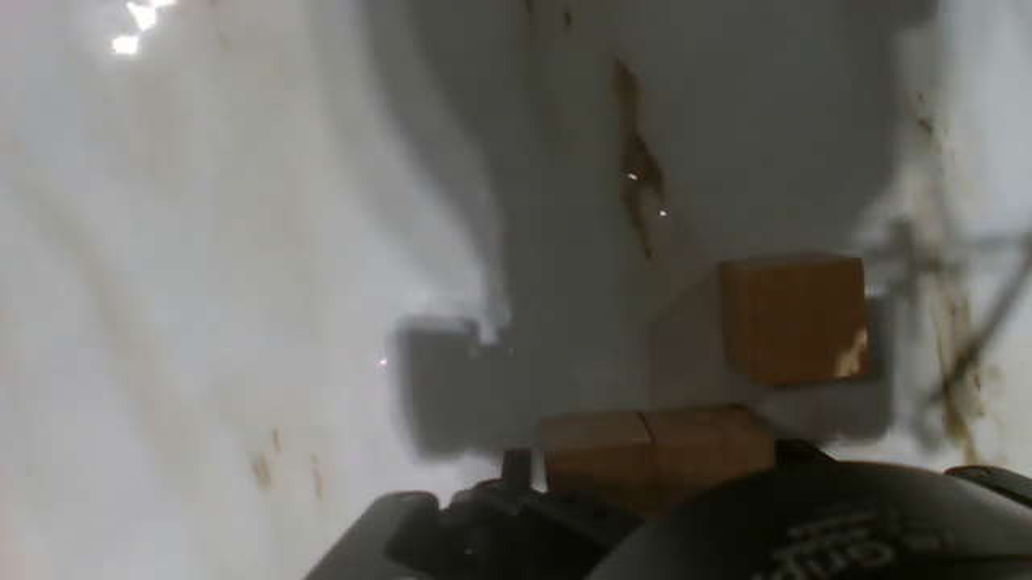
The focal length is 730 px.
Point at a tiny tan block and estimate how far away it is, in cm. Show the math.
Pixel: (597, 445)
Edges: (545, 469), (654, 460)
Apparent size = √((654 − 545)² + (469 − 460)²) = 109 px
Physical size ≈ 2.7 cm
Depth = focal length × physical size / apparent size = 730 × 2.7 / 109 = 18.1 cm
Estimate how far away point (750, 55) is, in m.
0.21
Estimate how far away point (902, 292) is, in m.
0.21
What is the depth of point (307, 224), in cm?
21.4
